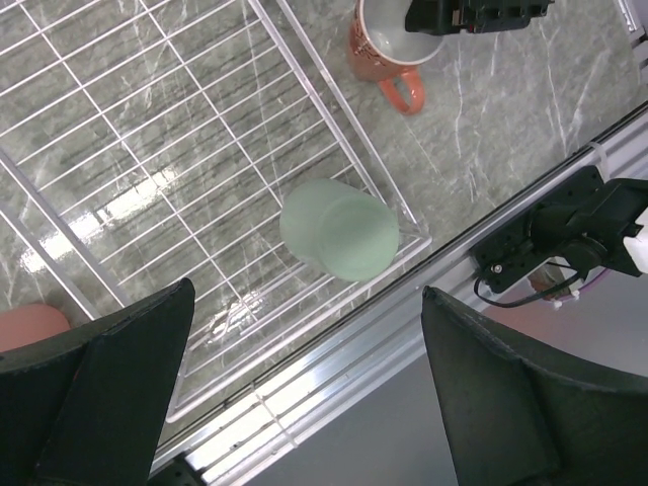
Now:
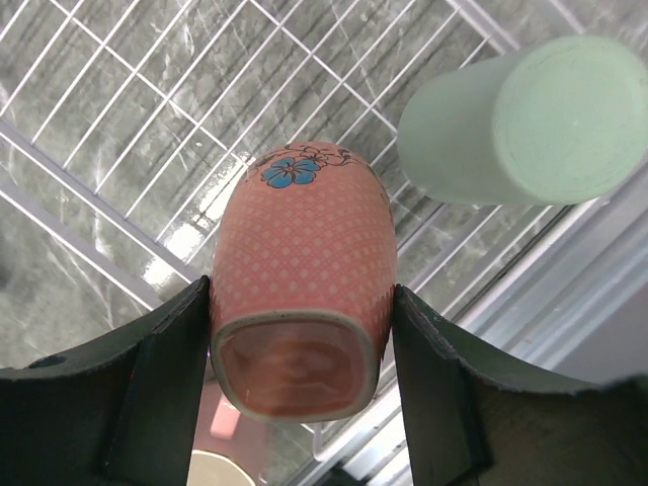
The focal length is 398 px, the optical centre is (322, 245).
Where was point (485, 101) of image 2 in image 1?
[318, 214]
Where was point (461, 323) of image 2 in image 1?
[304, 355]
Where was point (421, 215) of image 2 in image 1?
[290, 267]
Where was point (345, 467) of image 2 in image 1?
[187, 457]
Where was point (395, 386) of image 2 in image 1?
[243, 394]
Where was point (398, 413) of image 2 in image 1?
[240, 417]
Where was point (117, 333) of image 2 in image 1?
on the gripper
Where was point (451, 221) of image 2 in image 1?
[310, 276]
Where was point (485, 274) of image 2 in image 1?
[327, 321]
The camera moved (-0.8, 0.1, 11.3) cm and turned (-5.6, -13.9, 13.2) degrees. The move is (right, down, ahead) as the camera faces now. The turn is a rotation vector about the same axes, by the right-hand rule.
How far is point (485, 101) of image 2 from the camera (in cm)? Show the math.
Match in image 1: (318, 214)
Lens distortion: small
Corrected for the turn = (318, 214) rotated by (5.6, 13.9, -13.2) degrees = (404, 164)
Shift in x = 404 - 485 = -81 px
Pixels from centre = 404 - 322 = 82 px
Depth = (focal length * move right - pixels from centre * move ahead) / shift = (398 * (-0.8) - 82 * 11.3) / (-81) = (-318.4 - 926.6) / (-81) = -1245 / (-81) = 15.4 cm
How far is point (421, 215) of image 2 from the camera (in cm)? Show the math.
Match in image 1: (290, 267)
Lens distortion: small
Corrected for the turn = (290, 267) rotated by (5.6, 13.9, -13.2) degrees = (388, 224)
Shift in x = 388 - 421 = -33 px
Pixels from centre = 388 - 322 = 66 px
Depth = (focal length * move right - pixels from centre * move ahead) / shift = (398 * (-0.8) - 66 * 11.3) / (-33) = (-318.4 - 745.8) / (-33) = -1064.2 / (-33) = 32.2 cm
